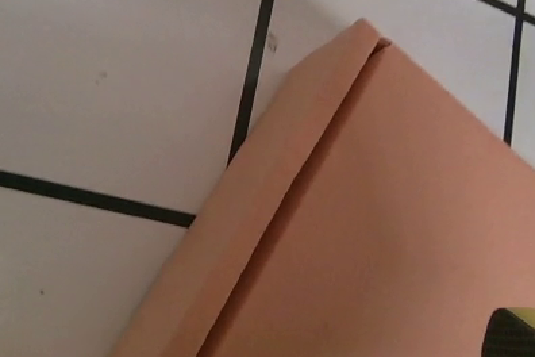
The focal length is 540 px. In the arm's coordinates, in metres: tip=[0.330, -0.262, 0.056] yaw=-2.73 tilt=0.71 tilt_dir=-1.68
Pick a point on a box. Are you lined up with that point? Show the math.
Box: at (312, 322)
Going straight down, the gripper lands at: (211, 321)
Gap right in the picture ~ 0.022 m
Gap up in the picture ~ -0.002 m
Picture right, in the arm's axes = (cos(yaw), sin(yaw)) = (cos(-2.73), sin(-2.73)) = (-0.916, -0.400)
Picture up, in the arm's axes = (-sin(yaw), cos(yaw)) = (0.400, -0.916)
Move = gap right * picture right + gap up * picture up = 0.022 * (-0.916, -0.400) + (-0.002) * (0.400, -0.916) = (-0.021, -0.007) m
New position = tip + move = (0.330, -0.262) + (-0.021, -0.007) = (0.309, -0.269) m
Distance to move = sqrt((-0.021)**2 + (-0.007)**2) = 0.022 m
Lined up (within 0.02 m)? 0.022 >= 0.02, so no
